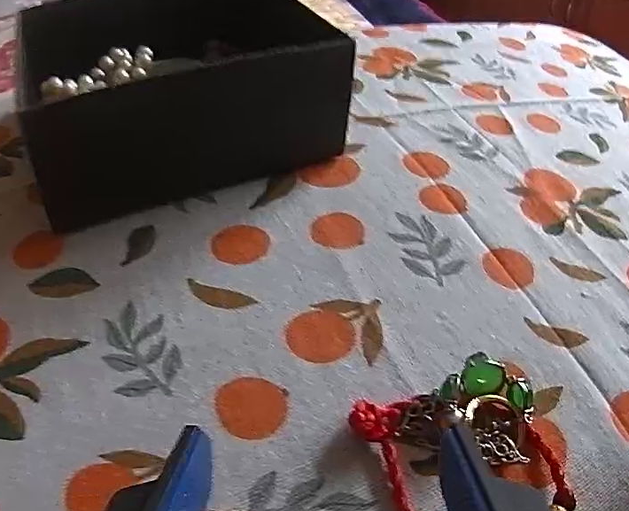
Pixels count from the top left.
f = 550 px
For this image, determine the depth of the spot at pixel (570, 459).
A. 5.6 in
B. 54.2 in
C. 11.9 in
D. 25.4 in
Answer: A
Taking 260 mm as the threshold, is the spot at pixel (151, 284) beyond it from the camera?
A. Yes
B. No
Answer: B
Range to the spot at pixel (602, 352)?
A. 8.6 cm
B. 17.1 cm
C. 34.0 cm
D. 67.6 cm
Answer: B
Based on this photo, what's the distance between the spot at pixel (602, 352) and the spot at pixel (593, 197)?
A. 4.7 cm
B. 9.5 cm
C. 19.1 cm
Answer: B
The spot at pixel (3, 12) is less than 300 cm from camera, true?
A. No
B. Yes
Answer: B
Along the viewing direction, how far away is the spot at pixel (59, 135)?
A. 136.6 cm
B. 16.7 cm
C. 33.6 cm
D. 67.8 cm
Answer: B
